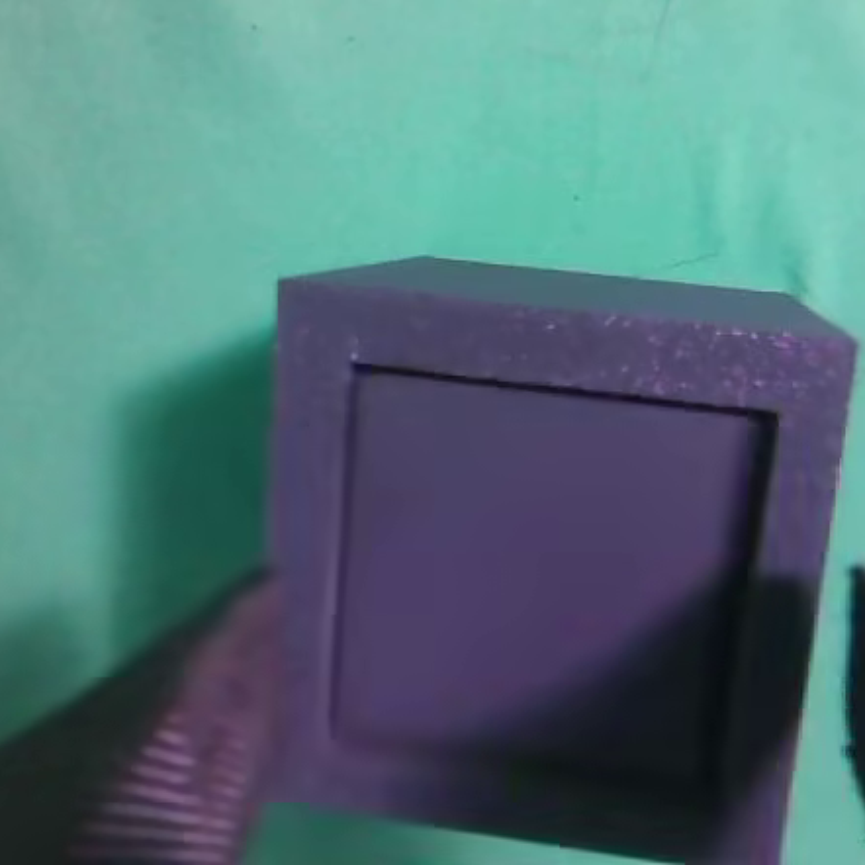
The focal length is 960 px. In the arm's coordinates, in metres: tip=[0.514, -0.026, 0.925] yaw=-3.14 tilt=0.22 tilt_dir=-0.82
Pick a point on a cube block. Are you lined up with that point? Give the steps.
Cube block: at (543, 560)
Where the gripper would land: (574, 492)
Error right in the image ≈ -0.004 m
Error up in the image ≈ -0.011 m
Image right, in the arm's axes = (cos(yaw), sin(yaw)) = (cos(-3.14), sin(-3.14)) = (-1.000, -0.002)
Image up, in the arm's axes = (-sin(yaw), cos(yaw)) = (0.002, -1.000)
Move = error right × image right + error up × image up = -0.004 × (-1.000, -0.002) + (-0.011) × (0.002, -1.000) = (0.004, 0.011) m
New position = tip + move = (0.514, -0.026) + (0.004, 0.011) = (0.518, -0.015) m
Length of the move = √(0.004² + 0.011²) = 0.012 m
Lined up (within 0.02 m)? 0.012 < 0.02, so yes
